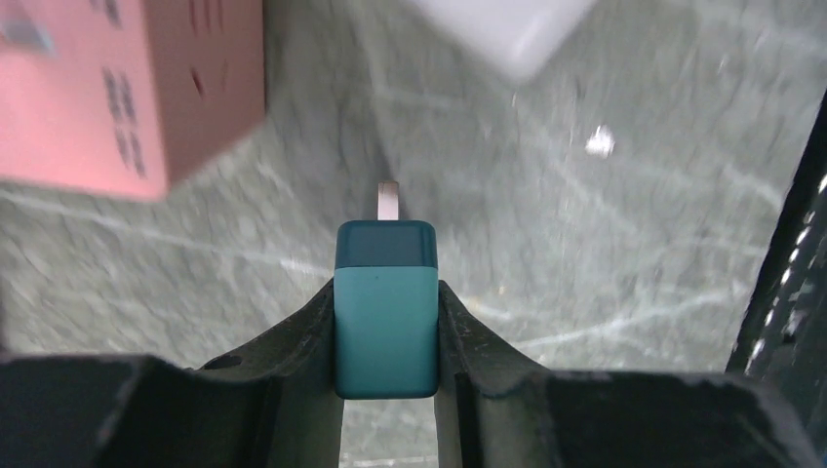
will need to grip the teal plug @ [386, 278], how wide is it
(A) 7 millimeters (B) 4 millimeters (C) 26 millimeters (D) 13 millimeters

C

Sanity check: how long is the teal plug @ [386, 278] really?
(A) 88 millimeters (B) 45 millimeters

B

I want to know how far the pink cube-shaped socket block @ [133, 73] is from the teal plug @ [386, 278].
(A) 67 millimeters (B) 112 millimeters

A

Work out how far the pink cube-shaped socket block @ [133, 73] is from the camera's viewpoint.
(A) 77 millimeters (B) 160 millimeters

A

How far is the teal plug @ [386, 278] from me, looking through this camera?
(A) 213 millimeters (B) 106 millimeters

B

